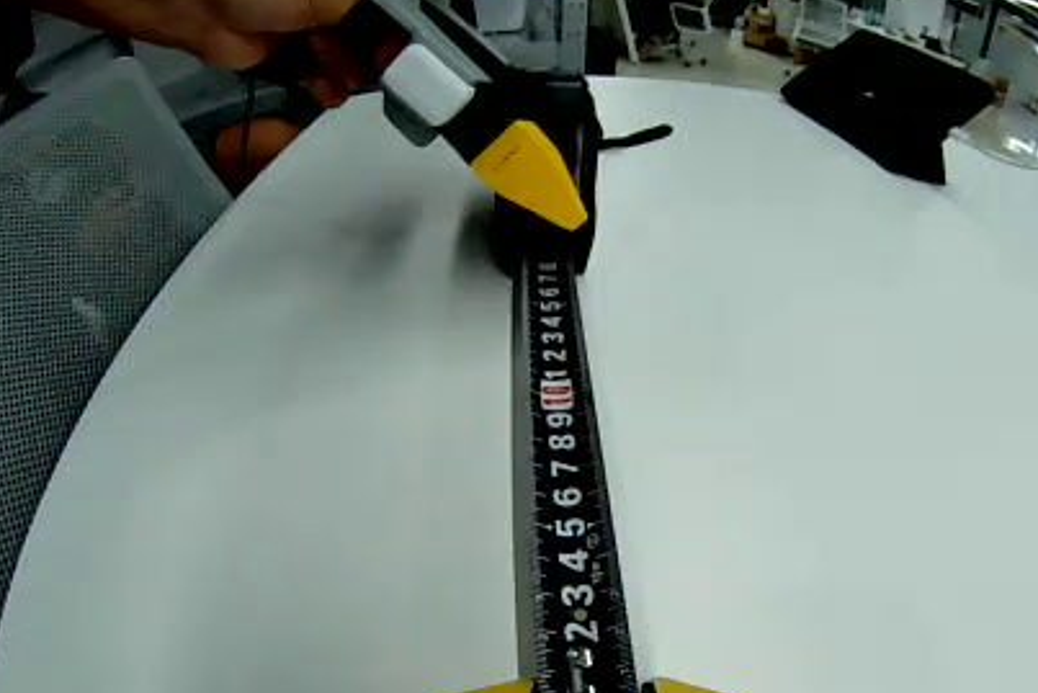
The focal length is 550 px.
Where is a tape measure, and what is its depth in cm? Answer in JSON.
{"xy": [583, 673], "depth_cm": 11.3}
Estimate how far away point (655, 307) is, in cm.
23.7
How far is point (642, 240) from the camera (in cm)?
27.6
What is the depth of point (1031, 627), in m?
0.14
